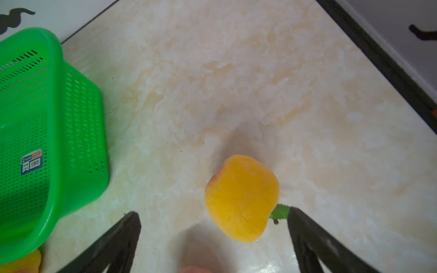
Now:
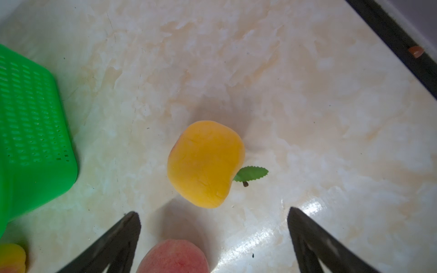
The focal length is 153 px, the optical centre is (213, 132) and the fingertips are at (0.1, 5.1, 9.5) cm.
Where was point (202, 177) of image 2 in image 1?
[243, 212]
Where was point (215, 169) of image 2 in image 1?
[256, 205]
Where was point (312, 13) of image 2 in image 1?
[343, 71]
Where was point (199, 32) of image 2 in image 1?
[238, 73]
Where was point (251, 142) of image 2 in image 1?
[280, 180]
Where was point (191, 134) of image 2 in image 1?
[234, 168]
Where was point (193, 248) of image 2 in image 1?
out of view
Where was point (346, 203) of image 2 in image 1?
[374, 256]
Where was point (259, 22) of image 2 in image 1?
[294, 72]
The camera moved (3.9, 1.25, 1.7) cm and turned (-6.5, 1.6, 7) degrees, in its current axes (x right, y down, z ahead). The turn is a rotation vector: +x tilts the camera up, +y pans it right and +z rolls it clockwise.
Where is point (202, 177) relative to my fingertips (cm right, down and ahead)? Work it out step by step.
Match in image 1: (243, 212)
Lens distortion: small
With the camera's turn undone = (243, 212) rotated by (6.5, -1.6, -7) degrees = (245, 187)
Disparity in x = 245 - 202 = 43 px
Pixels from centre = 245 - 213 = 32 px
Depth = (focal length * move right - pixels from centre * move ahead) / disparity = (153 * 3.9 - 32 * 1.7) / 43 = (596.7 - 54.4) / 43 = 542.3 / 43 = 12.6 cm
Right of the camera ~ -1.0 cm
Down from the camera ~ 3.5 cm
From the fingertips = (right, down, depth) - fingertips = (-1.0, 3.5, 12.6) - (0.1, 5.1, 9.5) = (-1.1, -1.6, 3.1) cm
Between the fingers? no
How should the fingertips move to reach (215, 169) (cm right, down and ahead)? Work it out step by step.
Match in image 1: (256, 205)
Lens distortion: small
With the camera's turn undone = (256, 205) rotated by (6.5, -1.6, -7) degrees = (257, 179)
Disparity in x = 257 - 215 = 42 px
Pixels from centre = 257 - 213 = 44 px
Depth = (focal length * move right - pixels from centre * move ahead) / disparity = (153 * 3.9 - 44 * 1.7) / 42 = (596.7 - 74.8) / 42 = 521.9 / 42 = 12.4 cm
Right of the camera ~ 0.1 cm
Down from the camera ~ 2.8 cm
From the fingertips = (right, down, depth) - fingertips = (0.1, 2.8, 12.4) - (0.1, 5.1, 9.5) = (0.0, -2.3, 2.9) cm
Between the fingers? no
